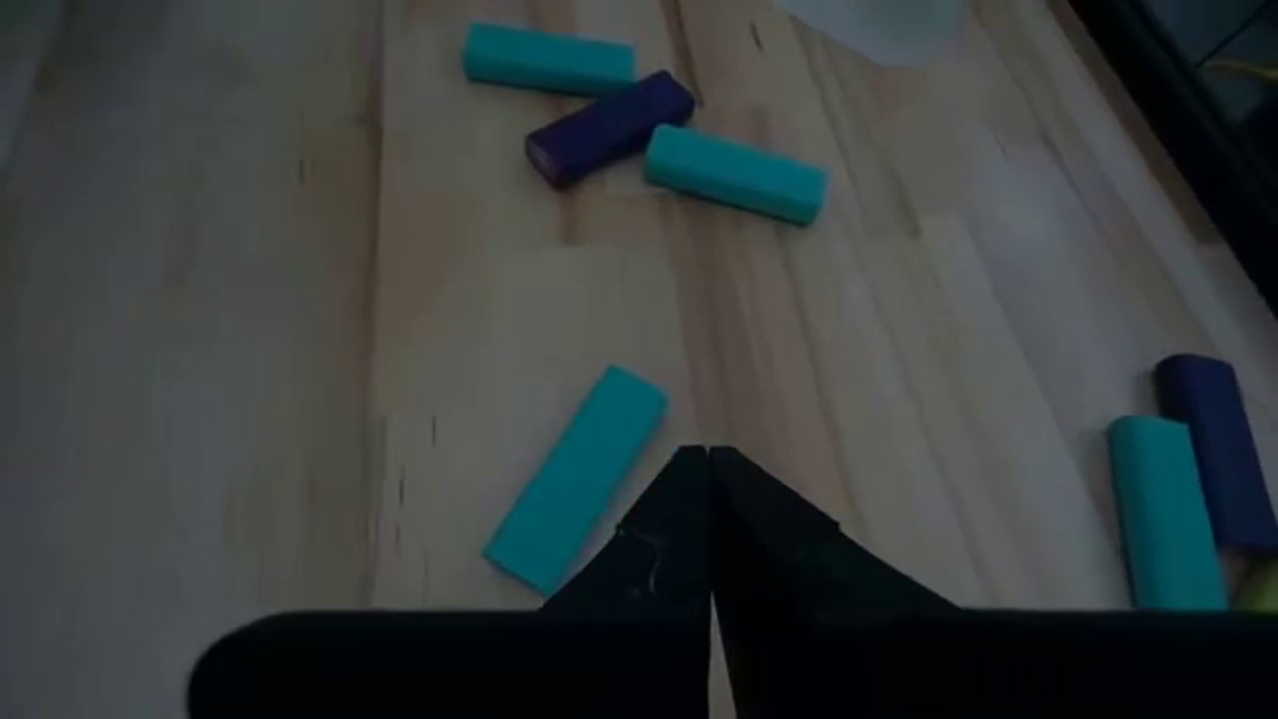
Q: If the green block at (1173, 566) were shoved straight away from the cyan block at (534, 548), which way would it slide in the camera's view, left or right?
A: Right
Q: Someone named the side of the green block at (1173, 566) that the purple block at (602, 132) is on and got it wrong. Which side did they name, right or left?
A: Right
